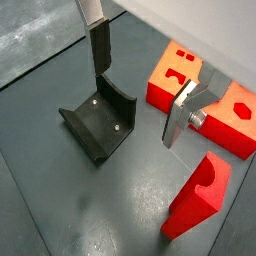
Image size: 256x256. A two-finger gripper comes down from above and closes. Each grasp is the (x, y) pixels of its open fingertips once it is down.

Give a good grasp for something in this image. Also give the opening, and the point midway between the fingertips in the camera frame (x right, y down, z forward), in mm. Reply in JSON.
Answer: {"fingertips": [[183, 179], [221, 210]], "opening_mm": 42, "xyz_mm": [82, 53, 165]}

